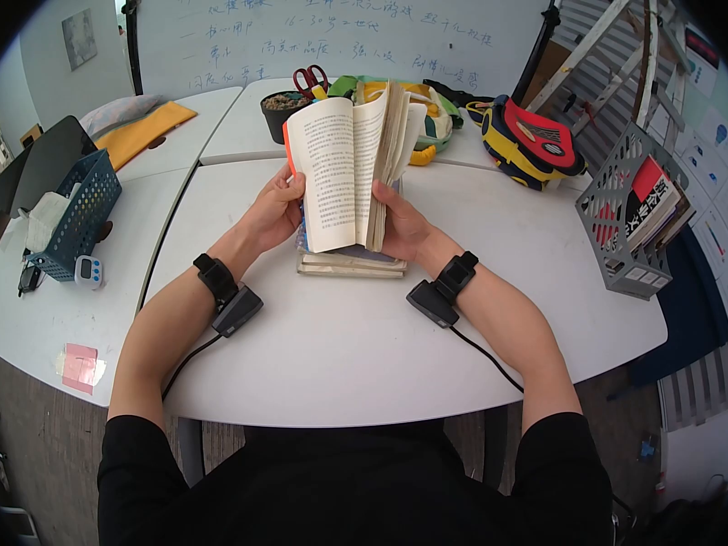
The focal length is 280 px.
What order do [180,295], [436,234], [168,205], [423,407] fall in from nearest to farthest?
[180,295] < [423,407] < [436,234] < [168,205]

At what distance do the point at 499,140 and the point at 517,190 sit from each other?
0.399 feet

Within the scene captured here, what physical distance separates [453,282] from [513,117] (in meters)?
0.51

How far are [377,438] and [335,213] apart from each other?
0.935 feet

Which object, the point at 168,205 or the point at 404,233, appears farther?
the point at 168,205

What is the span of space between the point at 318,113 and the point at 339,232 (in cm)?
17.1

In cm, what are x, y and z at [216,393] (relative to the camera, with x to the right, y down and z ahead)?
(-18.2, 14.8, 28.8)

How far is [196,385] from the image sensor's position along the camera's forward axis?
289 mm

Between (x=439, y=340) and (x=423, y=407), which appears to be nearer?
(x=423, y=407)

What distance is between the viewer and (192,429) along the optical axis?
0.34 m

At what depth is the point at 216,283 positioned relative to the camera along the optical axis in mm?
307

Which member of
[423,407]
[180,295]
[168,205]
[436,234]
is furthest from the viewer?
[168,205]

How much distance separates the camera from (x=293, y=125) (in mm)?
349

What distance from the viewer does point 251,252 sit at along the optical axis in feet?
1.15

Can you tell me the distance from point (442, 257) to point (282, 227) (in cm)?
21.9

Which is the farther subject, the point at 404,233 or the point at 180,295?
the point at 404,233

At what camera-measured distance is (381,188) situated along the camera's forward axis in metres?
0.29

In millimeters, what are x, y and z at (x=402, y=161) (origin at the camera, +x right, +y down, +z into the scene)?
(46, -133, 315)

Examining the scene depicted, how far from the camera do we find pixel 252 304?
331 millimetres

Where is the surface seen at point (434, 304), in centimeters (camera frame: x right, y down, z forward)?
(9.1, 4.0, 35.1)

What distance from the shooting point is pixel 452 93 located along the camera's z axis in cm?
83.9

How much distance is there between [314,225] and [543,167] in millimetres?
513

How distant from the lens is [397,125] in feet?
0.96
